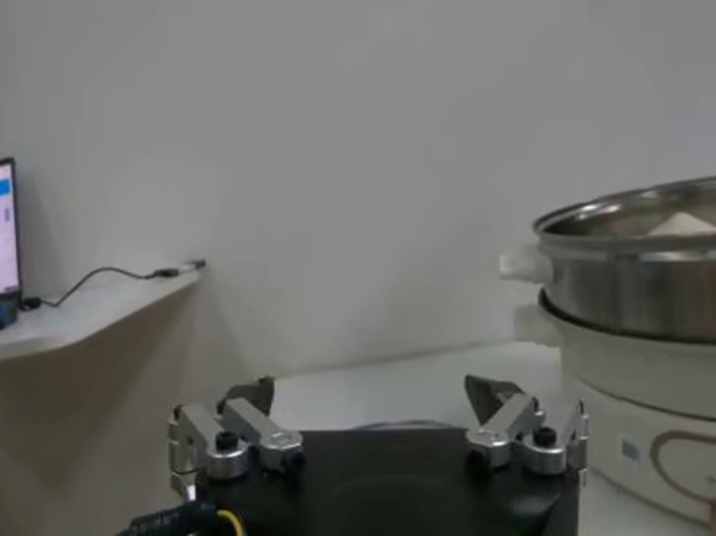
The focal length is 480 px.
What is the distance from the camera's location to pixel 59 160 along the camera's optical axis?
79.6cm

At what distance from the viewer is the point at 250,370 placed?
82.9cm

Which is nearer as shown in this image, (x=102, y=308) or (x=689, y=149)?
(x=102, y=308)

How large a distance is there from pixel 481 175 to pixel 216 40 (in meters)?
0.456

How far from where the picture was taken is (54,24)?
0.751 meters

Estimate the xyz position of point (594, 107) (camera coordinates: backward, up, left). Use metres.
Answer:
(-0.691, 0.230, -0.337)

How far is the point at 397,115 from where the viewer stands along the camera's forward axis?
0.723 m

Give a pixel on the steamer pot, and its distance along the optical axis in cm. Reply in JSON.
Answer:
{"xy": [691, 276], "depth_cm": 30.3}

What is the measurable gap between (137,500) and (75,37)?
833mm

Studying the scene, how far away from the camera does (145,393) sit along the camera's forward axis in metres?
0.857

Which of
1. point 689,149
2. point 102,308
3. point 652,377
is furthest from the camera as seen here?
point 689,149

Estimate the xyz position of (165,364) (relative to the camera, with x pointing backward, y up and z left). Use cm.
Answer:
(-84.2, -17.3, 34.4)

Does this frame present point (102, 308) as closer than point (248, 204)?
Yes

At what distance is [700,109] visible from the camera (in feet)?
2.217

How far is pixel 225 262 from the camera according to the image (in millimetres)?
797

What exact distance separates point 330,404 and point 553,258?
1.287ft

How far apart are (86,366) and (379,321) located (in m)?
0.546

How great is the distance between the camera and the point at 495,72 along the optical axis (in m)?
0.697
